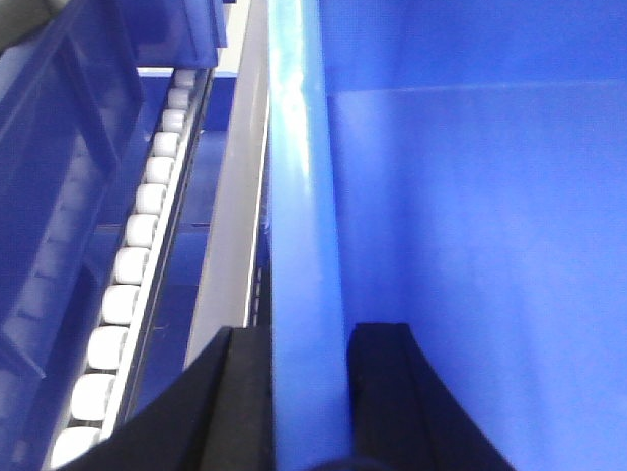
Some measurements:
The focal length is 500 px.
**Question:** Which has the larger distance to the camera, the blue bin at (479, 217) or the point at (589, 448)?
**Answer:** blue bin at (479, 217)

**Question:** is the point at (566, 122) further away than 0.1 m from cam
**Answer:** Yes

